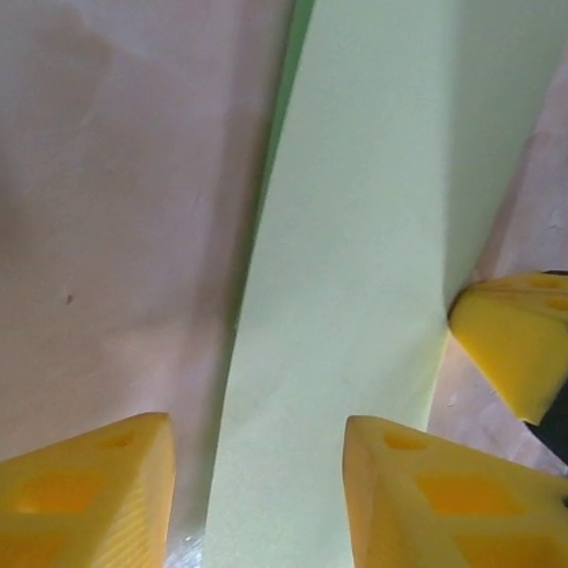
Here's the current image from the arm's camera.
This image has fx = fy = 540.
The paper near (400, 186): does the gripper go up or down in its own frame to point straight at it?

The gripper should go up.

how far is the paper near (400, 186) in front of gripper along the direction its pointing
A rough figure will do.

That'd be 2 in.

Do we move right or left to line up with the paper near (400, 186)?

Right, that's it.

